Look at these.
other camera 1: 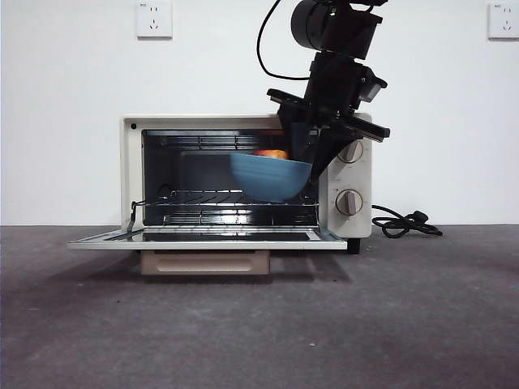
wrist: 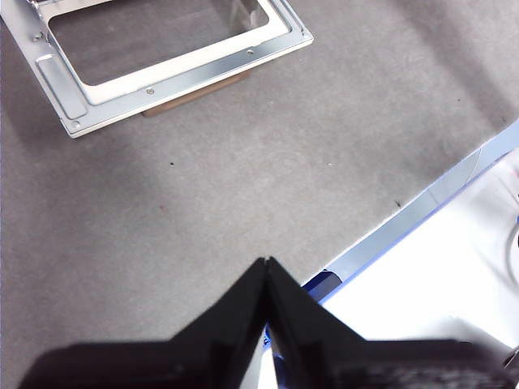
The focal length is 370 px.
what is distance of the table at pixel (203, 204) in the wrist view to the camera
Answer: 0.389m.
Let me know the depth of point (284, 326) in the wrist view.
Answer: 0.087m.
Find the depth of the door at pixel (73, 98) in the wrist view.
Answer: 0.340m.
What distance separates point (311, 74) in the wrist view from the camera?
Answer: 0.481m.
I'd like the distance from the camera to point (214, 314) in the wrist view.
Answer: 0.090m.
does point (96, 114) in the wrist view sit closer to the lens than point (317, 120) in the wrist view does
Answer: Yes.
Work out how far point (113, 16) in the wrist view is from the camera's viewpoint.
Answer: 0.429m.
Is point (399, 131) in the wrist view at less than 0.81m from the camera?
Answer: Yes.
